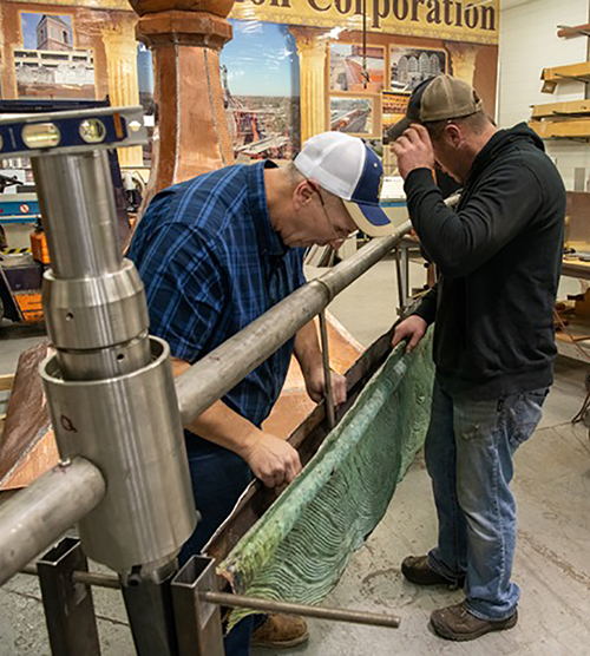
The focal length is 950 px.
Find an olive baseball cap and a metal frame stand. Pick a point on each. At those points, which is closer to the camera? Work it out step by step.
Olive baseball cap: at (438, 103), depth ≈ 262.6 cm
Metal frame stand: at (197, 609), depth ≈ 129.8 cm
Depths: 129.8 < 262.6
Closer: metal frame stand
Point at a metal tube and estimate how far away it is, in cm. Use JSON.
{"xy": [251, 601], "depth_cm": 129.5}
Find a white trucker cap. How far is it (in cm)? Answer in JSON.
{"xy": [348, 177], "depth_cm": 218.2}
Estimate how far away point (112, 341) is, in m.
1.184
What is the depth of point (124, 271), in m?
1.191
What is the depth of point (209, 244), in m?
2.047
